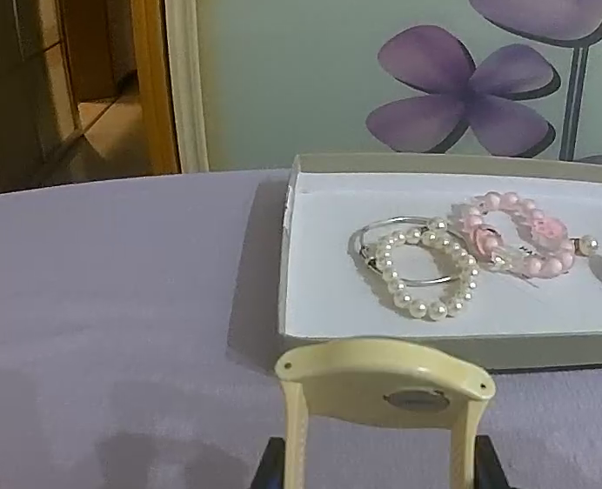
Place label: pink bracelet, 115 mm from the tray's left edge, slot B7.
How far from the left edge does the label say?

The label says 115 mm from the tray's left edge.

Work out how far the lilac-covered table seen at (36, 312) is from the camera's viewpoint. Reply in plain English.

Roughly 11.3 in from the viewpoint.

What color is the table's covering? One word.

Lilac

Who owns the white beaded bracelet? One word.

Unknown

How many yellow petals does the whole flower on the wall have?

The whole flower on the wall has four petals, but they are purple, not yellow.

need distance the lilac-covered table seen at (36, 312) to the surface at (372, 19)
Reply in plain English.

Somewhere around 22.0 in.

